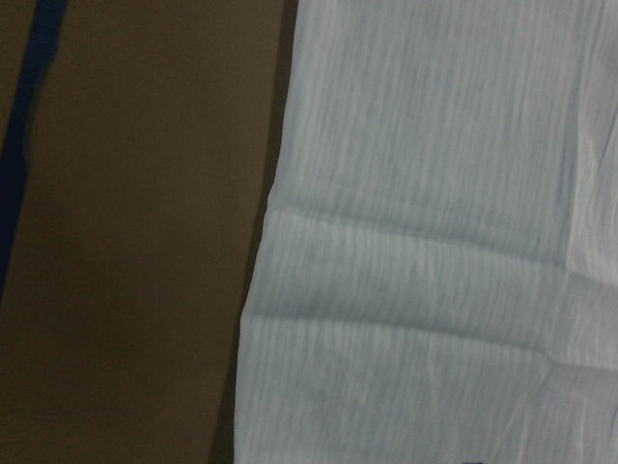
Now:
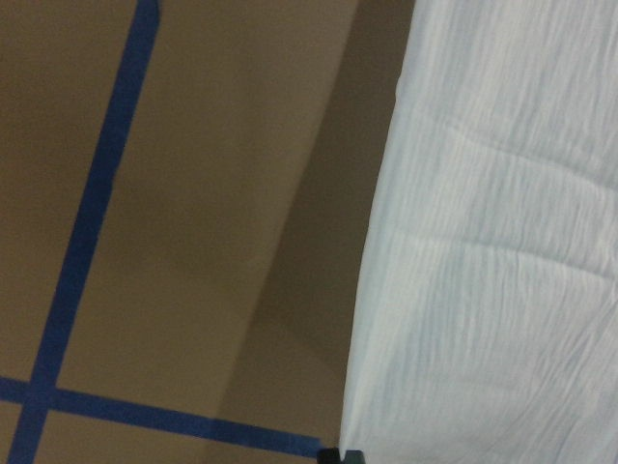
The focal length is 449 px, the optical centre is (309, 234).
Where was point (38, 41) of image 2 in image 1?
out of view
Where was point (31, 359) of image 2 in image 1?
out of view
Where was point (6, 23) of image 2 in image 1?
out of view
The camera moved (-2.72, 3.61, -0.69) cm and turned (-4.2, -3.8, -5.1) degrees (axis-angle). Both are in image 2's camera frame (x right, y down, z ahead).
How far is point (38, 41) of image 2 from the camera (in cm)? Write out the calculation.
Same point in image 1: out of view, so can't triangulate
Depth ≈ 16.2 cm
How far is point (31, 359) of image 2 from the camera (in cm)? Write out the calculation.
Same point in image 1: out of view, so can't triangulate
Depth ≈ 17.4 cm
